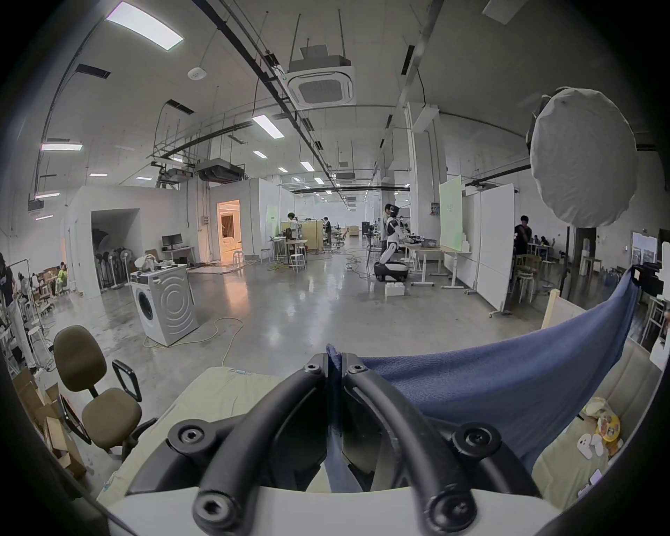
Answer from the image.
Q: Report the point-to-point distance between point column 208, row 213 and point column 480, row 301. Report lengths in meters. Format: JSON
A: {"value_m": 8.44}
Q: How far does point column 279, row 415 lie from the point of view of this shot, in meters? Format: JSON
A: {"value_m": 0.06}
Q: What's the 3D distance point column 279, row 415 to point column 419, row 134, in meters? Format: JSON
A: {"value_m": 6.72}
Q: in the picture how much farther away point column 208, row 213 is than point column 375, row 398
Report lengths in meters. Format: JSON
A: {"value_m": 6.26}
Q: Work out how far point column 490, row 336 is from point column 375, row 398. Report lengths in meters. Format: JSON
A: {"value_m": 2.52}
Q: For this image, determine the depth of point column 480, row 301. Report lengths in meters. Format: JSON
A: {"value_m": 2.72}
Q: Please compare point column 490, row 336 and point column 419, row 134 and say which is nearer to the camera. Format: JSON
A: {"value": "point column 490, row 336"}
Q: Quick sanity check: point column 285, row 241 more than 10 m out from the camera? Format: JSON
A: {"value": false}
